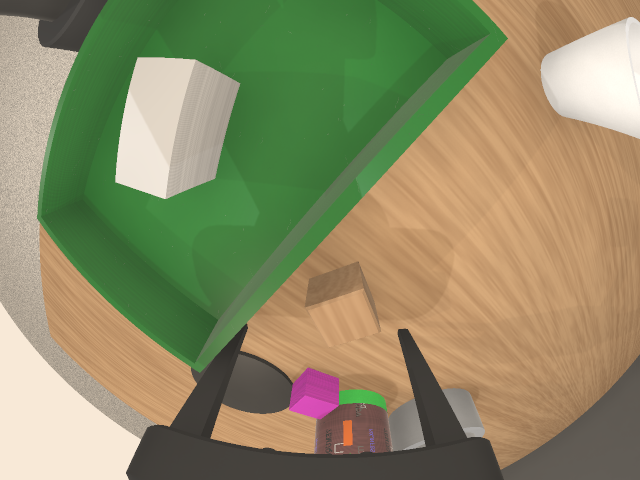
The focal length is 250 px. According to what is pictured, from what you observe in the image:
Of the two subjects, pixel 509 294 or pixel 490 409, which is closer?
pixel 509 294

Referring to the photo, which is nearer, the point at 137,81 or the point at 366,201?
the point at 137,81

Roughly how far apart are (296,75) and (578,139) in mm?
201

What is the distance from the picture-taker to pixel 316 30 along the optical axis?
0.097 meters

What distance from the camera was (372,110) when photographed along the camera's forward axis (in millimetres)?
113

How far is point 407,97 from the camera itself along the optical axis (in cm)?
10.9

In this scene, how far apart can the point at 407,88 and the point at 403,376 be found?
0.212 m

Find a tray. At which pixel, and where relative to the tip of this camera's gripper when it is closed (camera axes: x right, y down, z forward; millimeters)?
(269, 150), offset (-28, -104, -33)

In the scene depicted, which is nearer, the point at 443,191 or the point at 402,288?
the point at 443,191

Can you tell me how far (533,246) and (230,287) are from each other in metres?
0.215

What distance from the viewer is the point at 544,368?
0.196 metres

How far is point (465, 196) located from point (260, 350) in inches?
7.07

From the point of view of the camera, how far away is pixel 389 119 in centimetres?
11.4

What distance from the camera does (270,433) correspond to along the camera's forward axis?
24.4 centimetres

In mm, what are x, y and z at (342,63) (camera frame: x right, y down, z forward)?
(11, -87, 104)

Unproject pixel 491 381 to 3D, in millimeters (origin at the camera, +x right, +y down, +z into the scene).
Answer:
(182, 150, 197)

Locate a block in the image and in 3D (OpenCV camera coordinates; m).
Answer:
(173,125), at (-0.053, -0.041, 0.074)

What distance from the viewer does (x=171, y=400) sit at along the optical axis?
23.5 centimetres

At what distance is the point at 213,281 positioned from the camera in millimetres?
155

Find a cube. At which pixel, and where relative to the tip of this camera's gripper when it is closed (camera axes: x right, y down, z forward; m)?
[342, 305], offset (0.009, -0.026, -0.034)

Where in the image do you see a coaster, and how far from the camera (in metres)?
(255, 386), 0.196 metres
